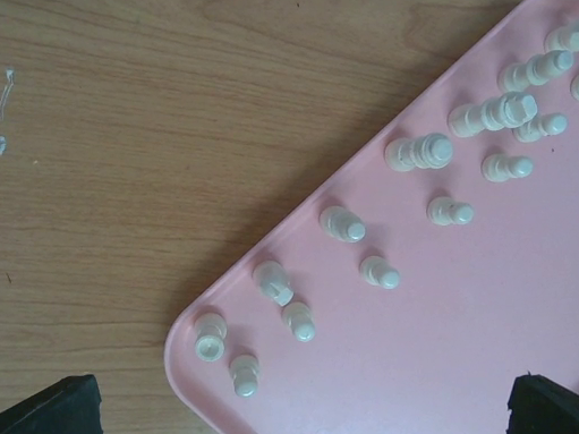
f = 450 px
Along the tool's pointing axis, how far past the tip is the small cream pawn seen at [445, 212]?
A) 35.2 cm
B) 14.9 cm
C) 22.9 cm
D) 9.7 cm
B

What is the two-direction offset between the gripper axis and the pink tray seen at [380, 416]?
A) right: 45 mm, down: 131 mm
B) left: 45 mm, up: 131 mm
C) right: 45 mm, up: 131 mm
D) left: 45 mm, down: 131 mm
A

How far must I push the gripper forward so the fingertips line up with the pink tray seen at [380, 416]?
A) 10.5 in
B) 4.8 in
B

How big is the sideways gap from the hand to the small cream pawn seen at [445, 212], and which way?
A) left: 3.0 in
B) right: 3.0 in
B

